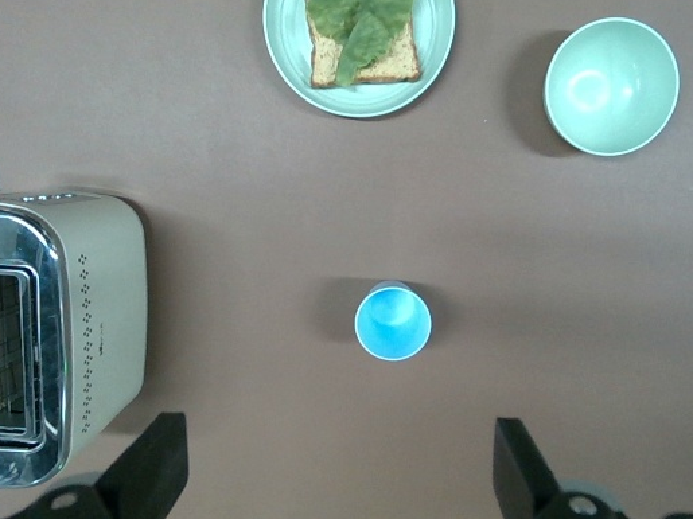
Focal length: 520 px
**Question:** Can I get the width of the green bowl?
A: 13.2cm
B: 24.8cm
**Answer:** A

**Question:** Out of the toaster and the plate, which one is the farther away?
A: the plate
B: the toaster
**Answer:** A

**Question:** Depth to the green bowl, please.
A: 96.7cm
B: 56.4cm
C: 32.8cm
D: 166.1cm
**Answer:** B

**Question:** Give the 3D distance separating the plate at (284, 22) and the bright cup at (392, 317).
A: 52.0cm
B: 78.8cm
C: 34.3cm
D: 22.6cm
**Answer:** C

